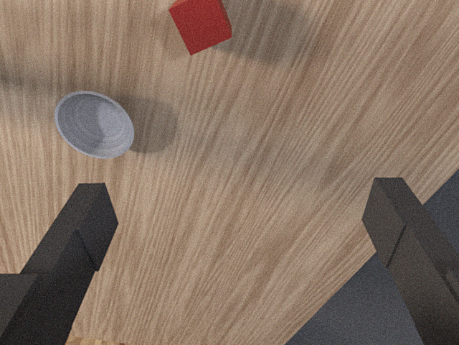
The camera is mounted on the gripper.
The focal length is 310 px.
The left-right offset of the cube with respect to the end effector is 28 millimetres left.
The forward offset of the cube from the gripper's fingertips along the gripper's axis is 195 millimetres.
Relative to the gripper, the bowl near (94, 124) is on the left.
